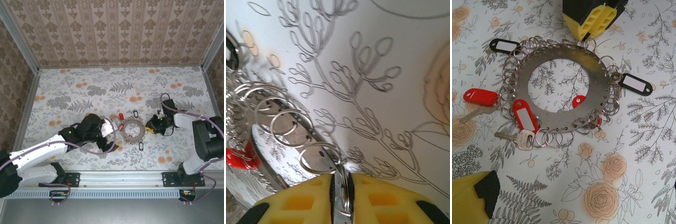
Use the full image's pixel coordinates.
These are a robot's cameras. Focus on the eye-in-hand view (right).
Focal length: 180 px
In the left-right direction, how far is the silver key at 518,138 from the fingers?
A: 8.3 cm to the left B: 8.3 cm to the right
A

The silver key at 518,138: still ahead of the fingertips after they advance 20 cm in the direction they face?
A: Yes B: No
B

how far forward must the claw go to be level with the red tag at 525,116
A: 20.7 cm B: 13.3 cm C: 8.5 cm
B

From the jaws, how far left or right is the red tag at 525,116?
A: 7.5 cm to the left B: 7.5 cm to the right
A

